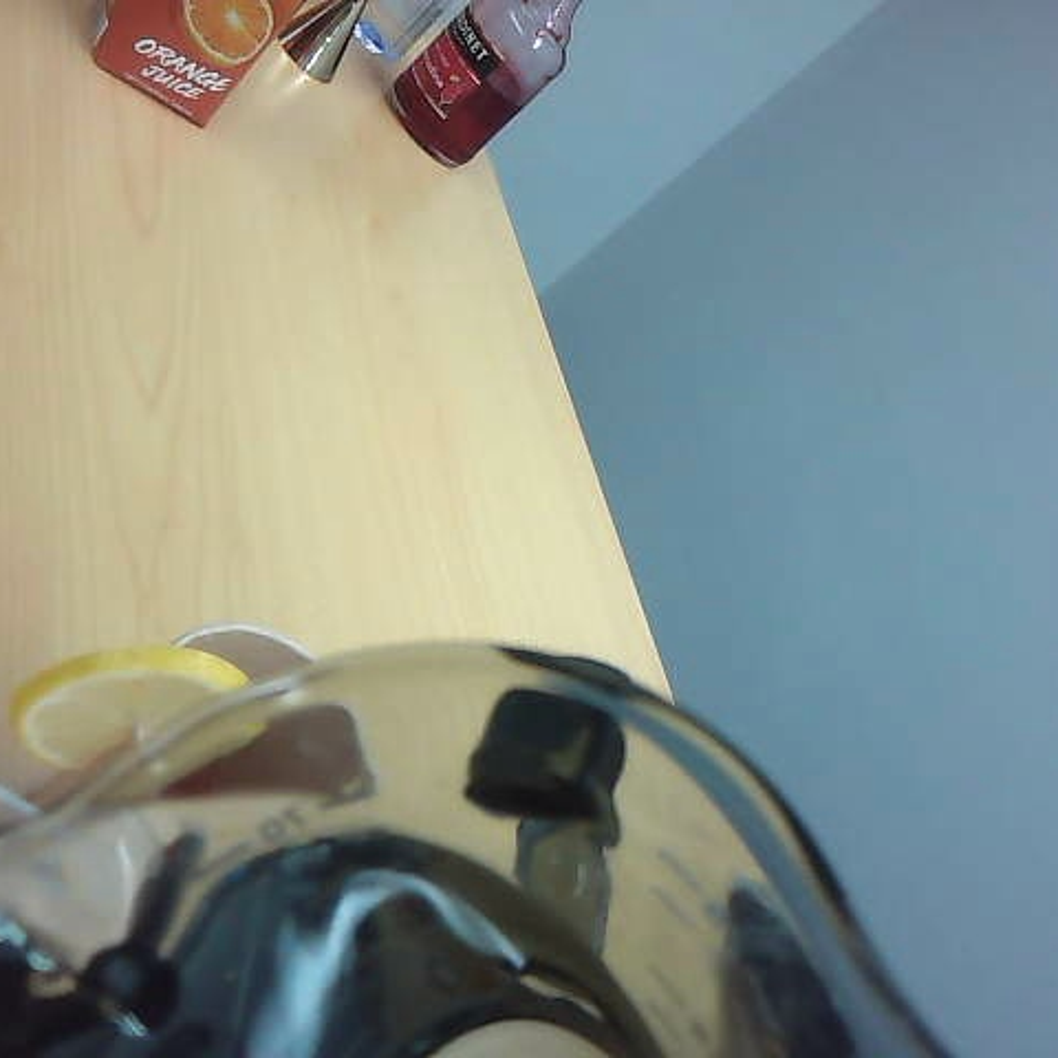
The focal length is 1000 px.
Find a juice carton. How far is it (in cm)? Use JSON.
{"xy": [184, 49], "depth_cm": 55.5}
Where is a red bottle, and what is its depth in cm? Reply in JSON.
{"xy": [479, 67], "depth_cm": 81.2}
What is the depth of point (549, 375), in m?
0.81
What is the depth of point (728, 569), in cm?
188.3
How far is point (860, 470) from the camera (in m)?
1.76
